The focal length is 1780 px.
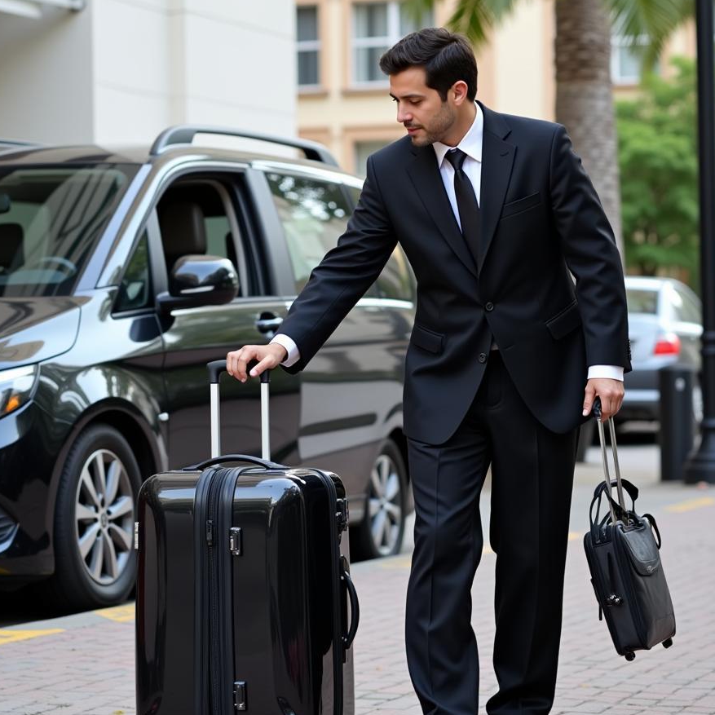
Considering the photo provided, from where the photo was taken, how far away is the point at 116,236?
23.9 ft

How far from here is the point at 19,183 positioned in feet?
25.5

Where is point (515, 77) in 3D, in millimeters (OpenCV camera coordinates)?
(4009, -7089, 45191)

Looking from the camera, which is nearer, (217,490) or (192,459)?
(217,490)

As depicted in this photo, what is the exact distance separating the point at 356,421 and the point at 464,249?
12.7 feet

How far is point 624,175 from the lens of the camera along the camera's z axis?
1696 inches

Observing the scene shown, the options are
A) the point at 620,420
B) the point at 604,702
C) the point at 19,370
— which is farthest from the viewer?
the point at 620,420

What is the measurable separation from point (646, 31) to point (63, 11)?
16.8ft

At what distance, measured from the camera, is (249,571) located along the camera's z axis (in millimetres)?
4244

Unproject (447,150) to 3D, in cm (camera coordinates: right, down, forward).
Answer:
(23, -54, 465)

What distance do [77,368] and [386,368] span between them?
2.29 meters

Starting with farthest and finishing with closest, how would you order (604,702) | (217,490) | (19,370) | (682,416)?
(682,416), (19,370), (604,702), (217,490)

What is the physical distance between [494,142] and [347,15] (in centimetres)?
4168

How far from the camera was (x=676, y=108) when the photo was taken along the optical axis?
43.0m

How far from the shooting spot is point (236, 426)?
7457mm

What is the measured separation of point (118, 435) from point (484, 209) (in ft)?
9.32

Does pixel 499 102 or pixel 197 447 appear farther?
pixel 499 102

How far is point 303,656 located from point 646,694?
1.77m

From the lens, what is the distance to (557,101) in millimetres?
16969

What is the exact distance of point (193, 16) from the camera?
1519 centimetres

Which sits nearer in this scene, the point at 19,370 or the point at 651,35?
the point at 19,370

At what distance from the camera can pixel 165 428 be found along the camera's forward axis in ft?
23.8

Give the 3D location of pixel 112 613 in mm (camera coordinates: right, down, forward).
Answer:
(-951, 992, 6895)
